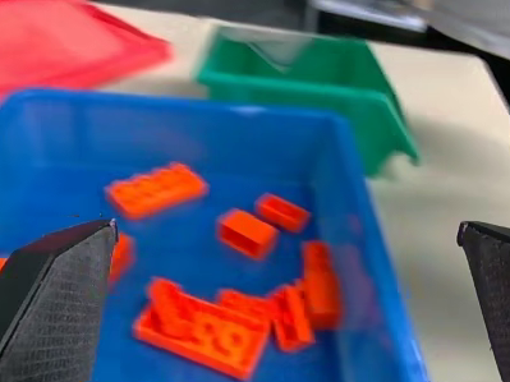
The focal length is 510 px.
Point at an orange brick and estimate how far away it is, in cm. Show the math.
Position in the image: (240, 229)
Edge pixels: (219, 220), (274, 247)
Size in pixels = √((274 − 219)² + (247 − 220)²) = 61 px
Actual size ≈ 3.8 cm
Distance = focal length × actual size / size in pixels = 510 × 3.8 / 61 = 31.8 cm
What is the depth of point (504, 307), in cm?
8.4
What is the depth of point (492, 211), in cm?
39.2
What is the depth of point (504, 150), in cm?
48.8
